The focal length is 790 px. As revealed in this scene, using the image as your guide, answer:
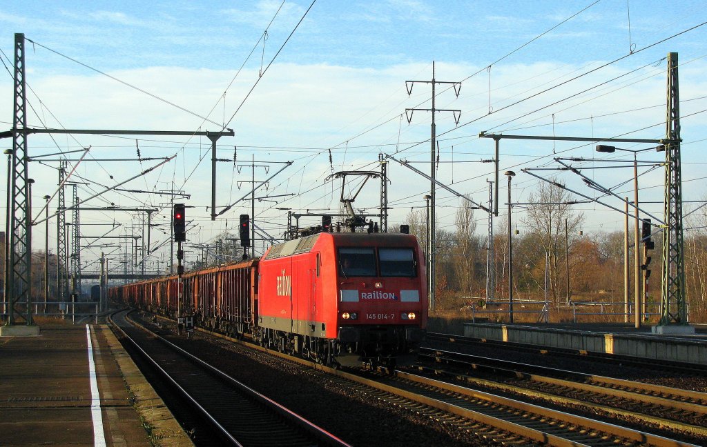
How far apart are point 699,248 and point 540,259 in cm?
1612

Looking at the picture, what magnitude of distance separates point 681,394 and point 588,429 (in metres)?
3.70

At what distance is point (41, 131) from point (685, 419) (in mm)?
21830

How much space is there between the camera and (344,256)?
56.6ft

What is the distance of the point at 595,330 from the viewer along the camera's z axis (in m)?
32.6

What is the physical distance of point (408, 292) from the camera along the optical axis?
1742cm

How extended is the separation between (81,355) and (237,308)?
905cm

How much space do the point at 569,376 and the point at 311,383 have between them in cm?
551

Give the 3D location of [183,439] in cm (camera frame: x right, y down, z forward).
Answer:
(-210, 267, 978)

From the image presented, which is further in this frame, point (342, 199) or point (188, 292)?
point (188, 292)

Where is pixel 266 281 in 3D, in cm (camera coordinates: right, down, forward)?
(-273, 183, 2478)

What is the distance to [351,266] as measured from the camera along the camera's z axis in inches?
679

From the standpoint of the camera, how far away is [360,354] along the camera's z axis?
17438 mm

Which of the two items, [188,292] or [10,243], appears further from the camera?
[188,292]

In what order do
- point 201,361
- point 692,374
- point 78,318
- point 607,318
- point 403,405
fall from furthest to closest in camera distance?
point 78,318 > point 607,318 > point 201,361 > point 692,374 > point 403,405

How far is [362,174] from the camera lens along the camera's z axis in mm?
26562

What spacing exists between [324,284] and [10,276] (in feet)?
47.7

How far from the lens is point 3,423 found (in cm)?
1093

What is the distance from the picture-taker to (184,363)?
2202 cm

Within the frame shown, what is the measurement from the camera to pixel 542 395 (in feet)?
45.1

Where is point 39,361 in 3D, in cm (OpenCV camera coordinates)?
(-805, 354, 2025)

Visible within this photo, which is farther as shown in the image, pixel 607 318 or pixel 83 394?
pixel 607 318

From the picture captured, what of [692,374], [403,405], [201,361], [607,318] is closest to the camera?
[403,405]
